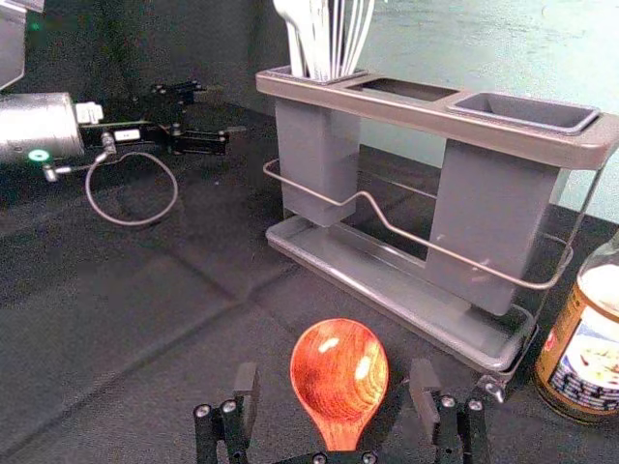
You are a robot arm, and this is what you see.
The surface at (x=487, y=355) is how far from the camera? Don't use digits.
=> ten inches
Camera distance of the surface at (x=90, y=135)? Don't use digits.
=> fourteen inches
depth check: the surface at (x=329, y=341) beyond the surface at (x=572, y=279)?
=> no
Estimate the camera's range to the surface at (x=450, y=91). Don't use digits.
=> ten inches
